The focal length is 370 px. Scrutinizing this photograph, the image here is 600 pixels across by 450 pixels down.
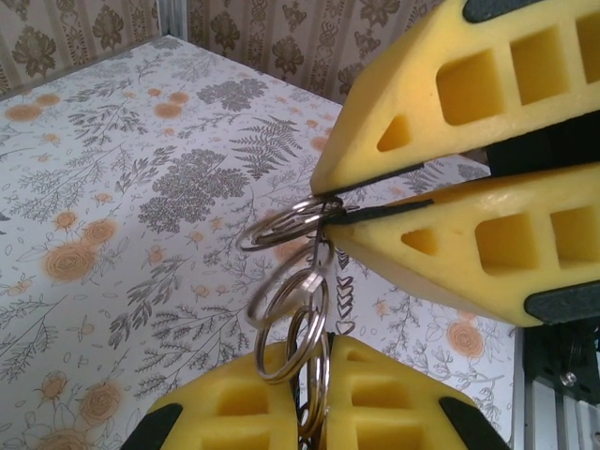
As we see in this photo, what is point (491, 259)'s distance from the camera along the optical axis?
70 mm

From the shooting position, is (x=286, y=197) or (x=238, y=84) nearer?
(x=286, y=197)

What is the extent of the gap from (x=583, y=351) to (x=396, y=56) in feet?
1.45

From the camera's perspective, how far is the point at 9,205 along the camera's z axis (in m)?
0.38

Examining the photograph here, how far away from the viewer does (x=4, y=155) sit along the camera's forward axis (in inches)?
16.69

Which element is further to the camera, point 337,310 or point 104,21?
point 104,21

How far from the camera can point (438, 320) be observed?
0.38m

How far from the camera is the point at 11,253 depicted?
1.126 feet

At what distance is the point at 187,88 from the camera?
0.59 metres

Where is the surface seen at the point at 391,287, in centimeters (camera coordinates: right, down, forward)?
(9.7, 6.8, 40.1)

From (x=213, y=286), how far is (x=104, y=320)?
0.10 meters

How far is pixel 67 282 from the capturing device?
1.097ft

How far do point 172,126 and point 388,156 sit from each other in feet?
1.70

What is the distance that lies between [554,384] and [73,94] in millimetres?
698

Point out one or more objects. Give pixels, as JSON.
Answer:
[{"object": "linked keyring", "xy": [298, 323]}]

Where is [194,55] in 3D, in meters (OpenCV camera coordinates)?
(-0.202, -0.316, 0.674)

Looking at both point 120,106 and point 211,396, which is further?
point 120,106

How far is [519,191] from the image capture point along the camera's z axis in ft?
0.20
